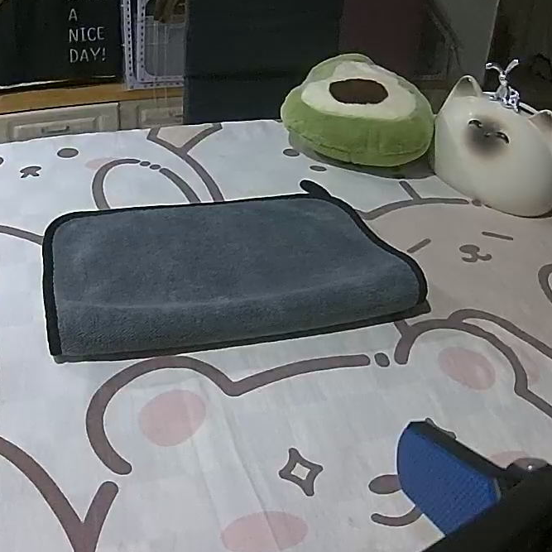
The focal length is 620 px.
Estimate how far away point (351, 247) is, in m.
0.54
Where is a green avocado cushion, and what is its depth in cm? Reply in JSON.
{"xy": [357, 108], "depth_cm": 64.2}
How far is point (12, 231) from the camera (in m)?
0.57
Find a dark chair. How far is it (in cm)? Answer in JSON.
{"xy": [260, 35], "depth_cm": 131.5}
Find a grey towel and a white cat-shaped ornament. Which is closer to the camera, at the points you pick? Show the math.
Grey towel: pixel (223, 270), depth ≈ 51.2 cm
White cat-shaped ornament: pixel (502, 156), depth ≈ 59.9 cm
Compare the depths: 51.2 < 59.9
Answer: grey towel
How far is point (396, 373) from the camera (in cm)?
43.8
